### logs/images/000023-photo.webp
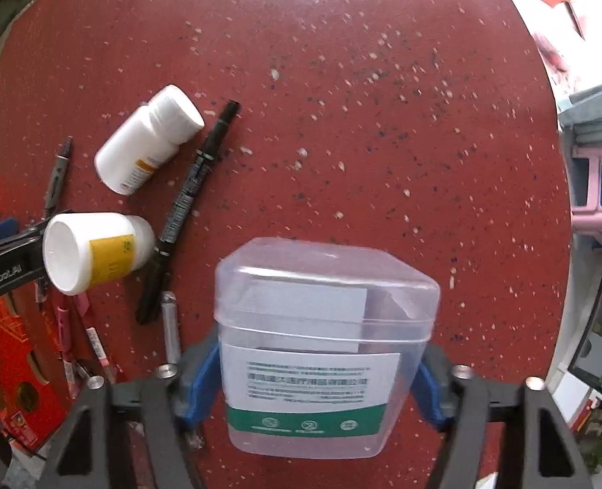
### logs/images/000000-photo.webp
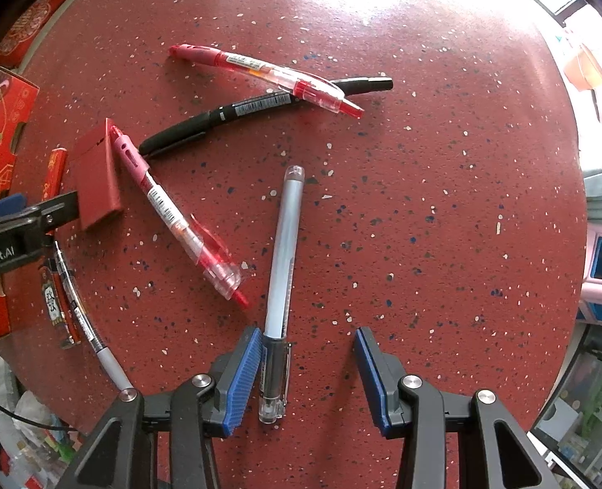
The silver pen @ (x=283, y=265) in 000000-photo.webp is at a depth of 11.7 cm.
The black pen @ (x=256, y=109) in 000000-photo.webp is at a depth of 11.7 cm.
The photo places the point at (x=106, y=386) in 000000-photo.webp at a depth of 12.5 cm.
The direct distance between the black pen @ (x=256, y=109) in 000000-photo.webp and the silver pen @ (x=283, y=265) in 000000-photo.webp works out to 8.1 cm.
